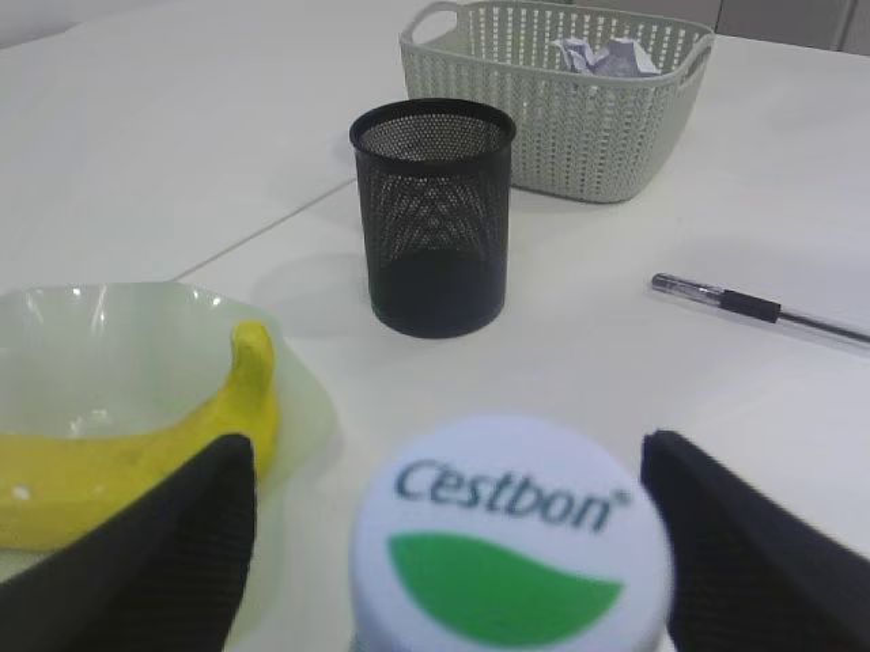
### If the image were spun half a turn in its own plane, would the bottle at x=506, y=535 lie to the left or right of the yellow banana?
Left.

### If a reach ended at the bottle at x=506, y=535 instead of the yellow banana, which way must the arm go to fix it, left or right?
Left.

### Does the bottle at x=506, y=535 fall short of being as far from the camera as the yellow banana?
Yes.

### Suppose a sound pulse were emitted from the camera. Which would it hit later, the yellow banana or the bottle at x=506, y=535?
The yellow banana.

